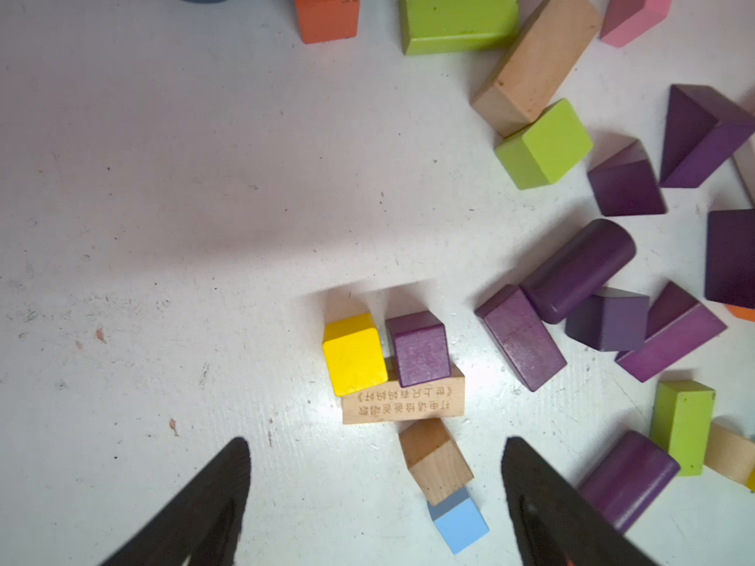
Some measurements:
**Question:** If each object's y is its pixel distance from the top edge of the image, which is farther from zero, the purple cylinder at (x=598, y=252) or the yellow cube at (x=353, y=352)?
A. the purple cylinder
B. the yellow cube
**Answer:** B

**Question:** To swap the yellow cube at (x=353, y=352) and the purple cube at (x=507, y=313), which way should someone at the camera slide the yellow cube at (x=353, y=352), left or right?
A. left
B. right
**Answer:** B

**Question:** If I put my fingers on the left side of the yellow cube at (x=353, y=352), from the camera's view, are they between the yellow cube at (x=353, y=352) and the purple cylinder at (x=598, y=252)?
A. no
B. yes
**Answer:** A

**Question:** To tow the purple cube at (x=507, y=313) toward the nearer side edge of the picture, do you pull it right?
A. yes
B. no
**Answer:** A

